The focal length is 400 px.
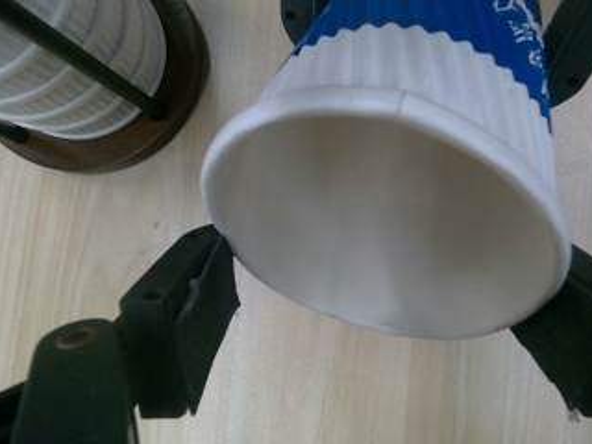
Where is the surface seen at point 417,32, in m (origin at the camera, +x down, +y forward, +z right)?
(-0.034, 0.069, 0.021)

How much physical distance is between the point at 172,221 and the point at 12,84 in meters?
0.082

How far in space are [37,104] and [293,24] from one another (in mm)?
100

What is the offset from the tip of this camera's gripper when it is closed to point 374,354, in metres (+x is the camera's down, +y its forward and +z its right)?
(0.054, 0.071, 0.018)

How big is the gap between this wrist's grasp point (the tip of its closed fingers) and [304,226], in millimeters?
19

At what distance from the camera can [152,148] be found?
7.57 inches

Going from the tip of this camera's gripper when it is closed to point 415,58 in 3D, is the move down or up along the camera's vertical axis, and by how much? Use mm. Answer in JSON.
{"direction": "up", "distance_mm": 35}

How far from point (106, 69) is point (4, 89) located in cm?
3.1

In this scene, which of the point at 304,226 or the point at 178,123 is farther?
the point at 178,123

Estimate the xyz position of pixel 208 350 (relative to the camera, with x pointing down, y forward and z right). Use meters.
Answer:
(0.027, 0.085, -0.018)

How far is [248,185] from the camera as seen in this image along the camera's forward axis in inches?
3.07

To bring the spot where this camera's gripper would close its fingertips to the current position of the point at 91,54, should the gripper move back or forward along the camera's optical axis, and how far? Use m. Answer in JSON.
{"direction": "forward", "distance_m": 0.029}

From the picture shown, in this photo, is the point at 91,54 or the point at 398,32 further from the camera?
the point at 91,54

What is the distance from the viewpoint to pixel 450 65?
0.056 meters

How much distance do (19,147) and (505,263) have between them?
210mm

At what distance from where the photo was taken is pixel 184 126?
198 mm

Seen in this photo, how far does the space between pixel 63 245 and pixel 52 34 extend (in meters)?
0.114

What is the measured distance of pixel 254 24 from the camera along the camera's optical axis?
198mm

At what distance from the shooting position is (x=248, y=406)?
0.187 metres

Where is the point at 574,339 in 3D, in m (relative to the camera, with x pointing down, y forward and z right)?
(0.021, 0.067, 0.050)

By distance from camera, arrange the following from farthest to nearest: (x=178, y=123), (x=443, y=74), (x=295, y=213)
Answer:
(x=178, y=123), (x=295, y=213), (x=443, y=74)

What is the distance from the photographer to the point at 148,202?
19.7cm

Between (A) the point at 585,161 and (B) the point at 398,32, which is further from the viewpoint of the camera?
(A) the point at 585,161

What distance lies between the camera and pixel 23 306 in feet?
0.656

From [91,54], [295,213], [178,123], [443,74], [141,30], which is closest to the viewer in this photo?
[443,74]

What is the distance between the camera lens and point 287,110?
56mm
